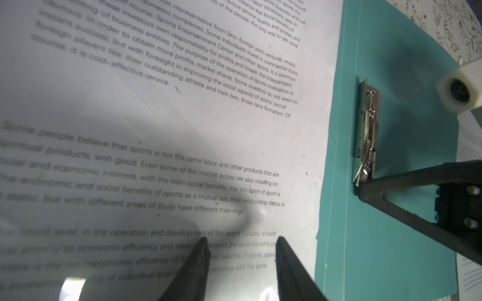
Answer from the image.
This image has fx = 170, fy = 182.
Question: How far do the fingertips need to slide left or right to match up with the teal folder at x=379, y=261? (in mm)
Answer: Right: 133 mm

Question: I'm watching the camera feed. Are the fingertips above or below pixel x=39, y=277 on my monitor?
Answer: Above

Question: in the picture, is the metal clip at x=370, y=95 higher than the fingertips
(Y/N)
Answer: Y

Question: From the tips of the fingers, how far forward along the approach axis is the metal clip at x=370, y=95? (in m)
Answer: 0.106 m

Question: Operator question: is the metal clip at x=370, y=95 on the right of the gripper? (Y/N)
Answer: Y

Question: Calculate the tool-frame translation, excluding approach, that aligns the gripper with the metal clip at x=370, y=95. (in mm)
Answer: Right: 128 mm, then up: 59 mm

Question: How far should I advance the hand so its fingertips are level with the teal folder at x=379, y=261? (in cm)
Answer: 3.6 cm

